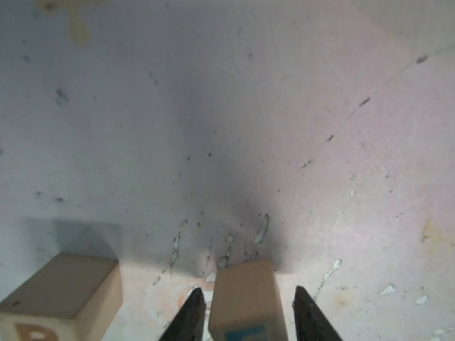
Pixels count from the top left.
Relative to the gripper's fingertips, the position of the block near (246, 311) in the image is lower.
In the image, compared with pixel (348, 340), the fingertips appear higher.
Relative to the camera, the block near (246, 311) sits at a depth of 8 centimetres.
